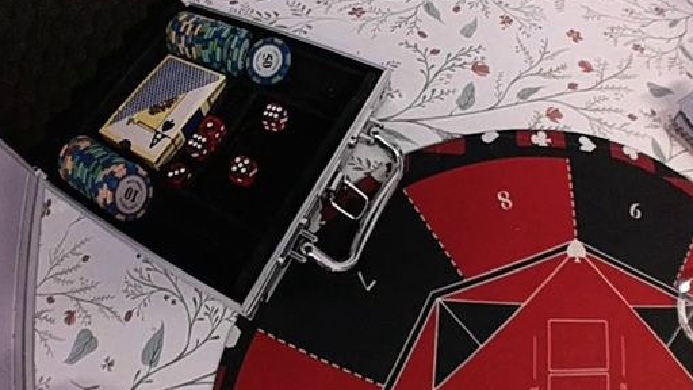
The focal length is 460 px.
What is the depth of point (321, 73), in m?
0.35
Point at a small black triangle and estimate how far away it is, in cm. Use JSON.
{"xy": [483, 320], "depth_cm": 28.8}
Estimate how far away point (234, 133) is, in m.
0.33
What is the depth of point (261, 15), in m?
0.41
